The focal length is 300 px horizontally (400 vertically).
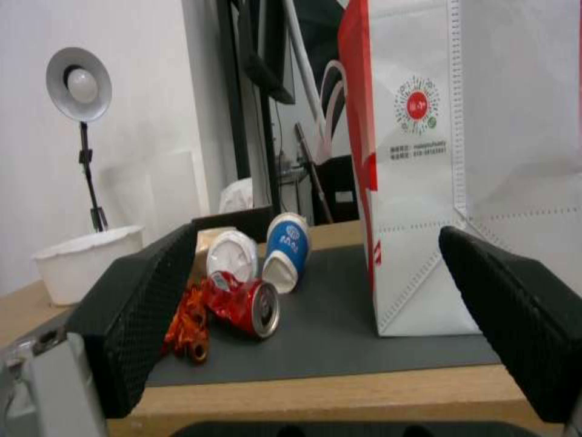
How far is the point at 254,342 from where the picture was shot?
1.205 feet

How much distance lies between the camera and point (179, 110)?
0.910 metres

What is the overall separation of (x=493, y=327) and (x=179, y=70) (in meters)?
0.974

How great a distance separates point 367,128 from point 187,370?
0.941 ft

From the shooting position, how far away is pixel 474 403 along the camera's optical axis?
0.228m

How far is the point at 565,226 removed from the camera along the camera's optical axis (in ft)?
0.879

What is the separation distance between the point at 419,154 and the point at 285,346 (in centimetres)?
21.8

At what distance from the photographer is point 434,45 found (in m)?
0.283

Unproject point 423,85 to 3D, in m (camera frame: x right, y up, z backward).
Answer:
(0.128, 0.100, -0.288)

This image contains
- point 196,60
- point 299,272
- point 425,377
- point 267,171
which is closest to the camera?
point 425,377

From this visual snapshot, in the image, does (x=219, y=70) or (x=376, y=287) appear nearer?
(x=376, y=287)

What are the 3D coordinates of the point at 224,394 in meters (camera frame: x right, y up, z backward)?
(-0.070, -0.130, -0.293)

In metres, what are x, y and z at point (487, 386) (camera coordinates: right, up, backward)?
(0.158, -0.101, -0.238)

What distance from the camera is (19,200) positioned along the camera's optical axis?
1.025 metres

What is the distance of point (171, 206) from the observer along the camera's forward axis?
0.929 meters

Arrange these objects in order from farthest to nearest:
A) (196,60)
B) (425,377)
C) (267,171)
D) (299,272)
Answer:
1. (267,171)
2. (196,60)
3. (299,272)
4. (425,377)

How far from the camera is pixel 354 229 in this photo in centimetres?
78.7

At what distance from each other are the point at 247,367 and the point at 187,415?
71 mm

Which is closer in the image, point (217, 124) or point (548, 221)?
point (548, 221)

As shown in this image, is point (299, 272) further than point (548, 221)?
Yes

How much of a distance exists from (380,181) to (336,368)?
0.490 feet

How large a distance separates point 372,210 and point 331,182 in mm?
2596

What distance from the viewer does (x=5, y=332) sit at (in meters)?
0.548
